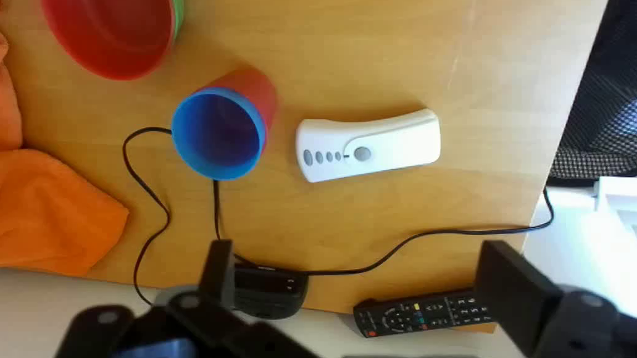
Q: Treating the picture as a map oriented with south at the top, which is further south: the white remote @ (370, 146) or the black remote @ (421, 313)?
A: the white remote
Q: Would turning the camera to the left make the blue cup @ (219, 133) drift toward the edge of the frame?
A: no
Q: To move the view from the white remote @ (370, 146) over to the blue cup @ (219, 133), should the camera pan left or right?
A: left
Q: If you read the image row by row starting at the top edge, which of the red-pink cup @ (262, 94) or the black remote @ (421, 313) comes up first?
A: the red-pink cup
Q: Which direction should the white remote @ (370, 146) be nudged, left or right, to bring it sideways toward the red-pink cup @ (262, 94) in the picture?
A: left
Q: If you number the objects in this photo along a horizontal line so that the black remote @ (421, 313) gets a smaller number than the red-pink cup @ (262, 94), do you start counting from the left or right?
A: right
